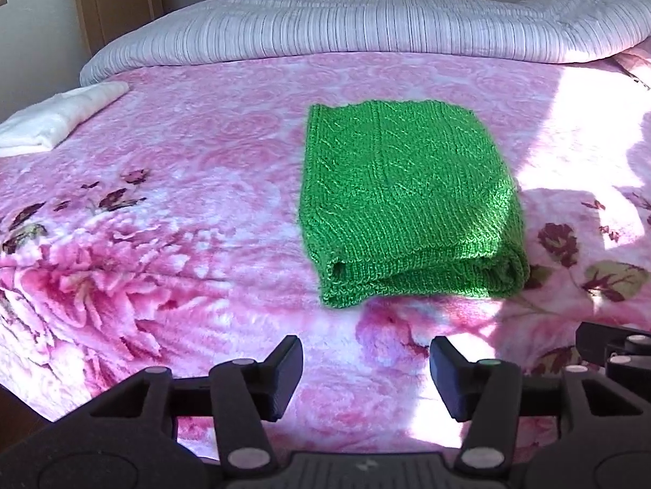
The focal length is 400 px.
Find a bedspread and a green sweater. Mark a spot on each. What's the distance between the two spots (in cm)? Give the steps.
Bedspread: at (171, 205), depth ≈ 37.7 cm
Green sweater: at (406, 195), depth ≈ 31.8 cm
Offset across the image ≈ 23.3 cm
Depth offset = 37.7 - 31.8 = 5.9 cm
Distance = √(offset across the image² + depth offset²) = √(23.3² + 5.9²) = 24.0 cm
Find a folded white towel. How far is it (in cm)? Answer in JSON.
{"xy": [53, 125], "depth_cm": 52.4}
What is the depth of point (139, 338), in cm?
28.6
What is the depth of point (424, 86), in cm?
68.5
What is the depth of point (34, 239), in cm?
32.9
